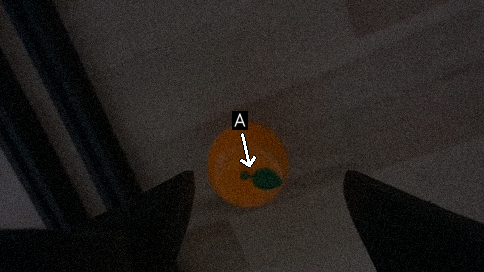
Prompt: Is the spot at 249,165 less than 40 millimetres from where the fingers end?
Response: Yes

